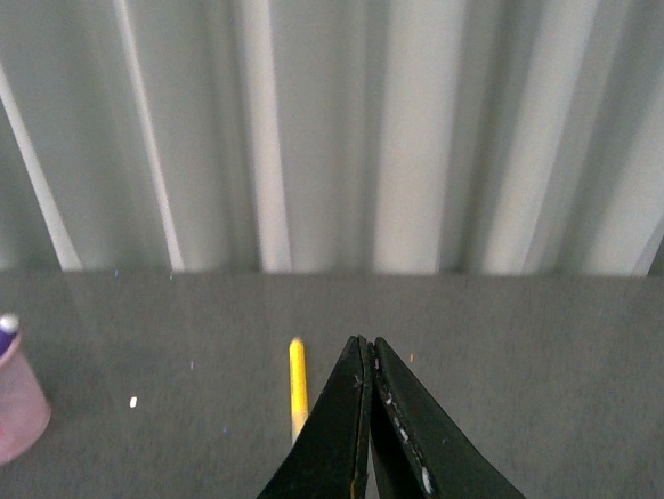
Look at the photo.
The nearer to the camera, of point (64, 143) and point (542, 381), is point (542, 381).
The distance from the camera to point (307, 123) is 532 mm.
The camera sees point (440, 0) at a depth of 453 mm.
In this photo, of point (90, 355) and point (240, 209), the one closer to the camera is point (90, 355).
